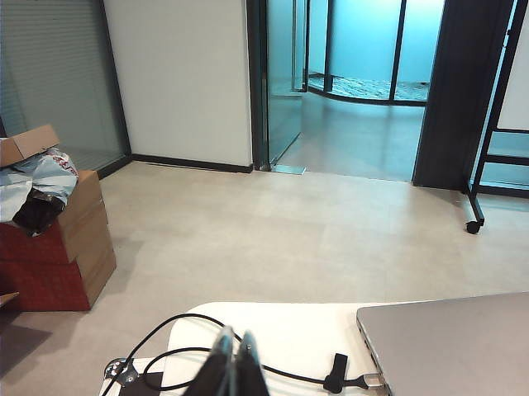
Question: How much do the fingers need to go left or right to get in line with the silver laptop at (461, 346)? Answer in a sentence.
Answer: To line the gripper up with the silver laptop at (461, 346), it needs to move 194 mm to the right.

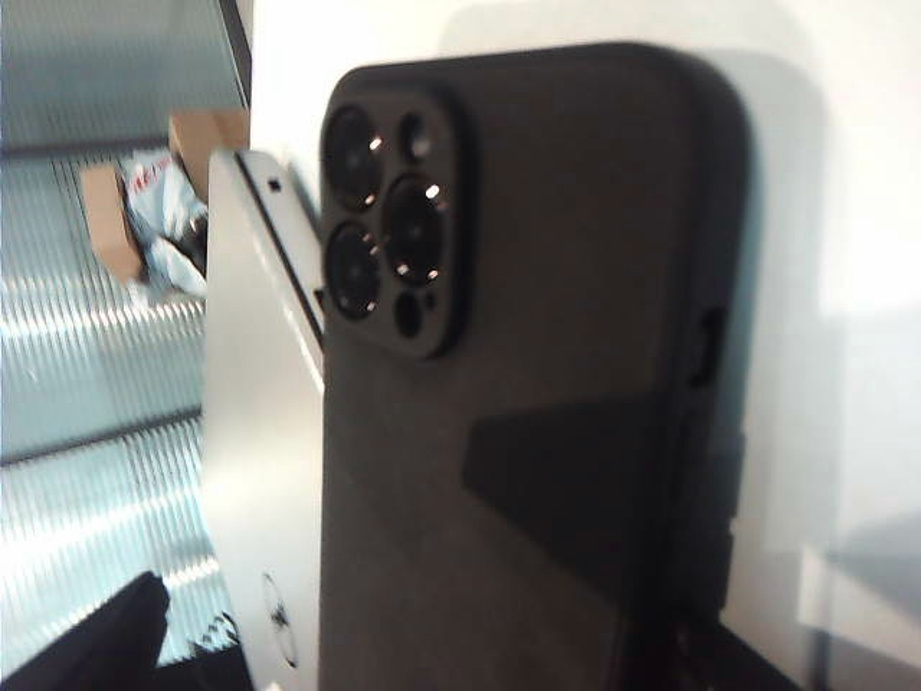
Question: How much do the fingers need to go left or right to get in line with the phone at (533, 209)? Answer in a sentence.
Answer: To line the gripper up with the phone at (533, 209), it needs to move 17 mm to the right.

